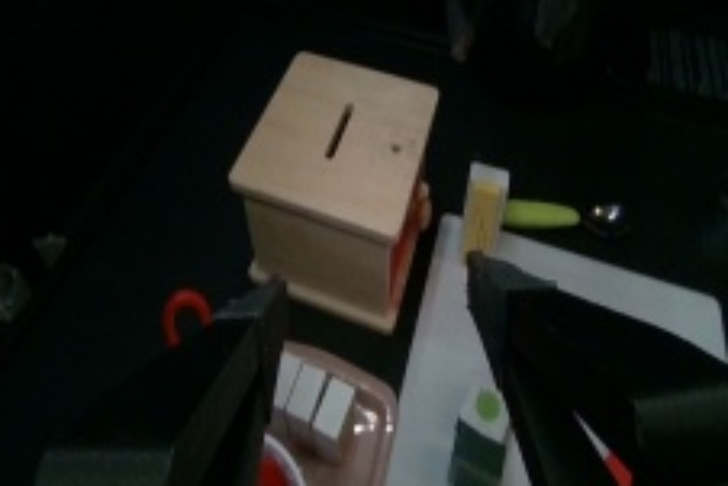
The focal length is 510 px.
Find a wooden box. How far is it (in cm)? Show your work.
Location: (336, 185)
Edge pixels: (235, 163), (413, 210)
Size in pixels = √((413 - 235)² + (210 - 163)²) = 184 px
True size ≈ 14.6 cm
Depth = focal length · true size / size in pixels = 510 · 14.6 / 184 = 40.5 cm
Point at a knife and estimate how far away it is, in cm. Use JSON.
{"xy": [533, 217], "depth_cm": 50.1}
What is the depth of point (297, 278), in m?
0.46
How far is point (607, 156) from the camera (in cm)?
56.0
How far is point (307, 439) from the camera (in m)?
0.38
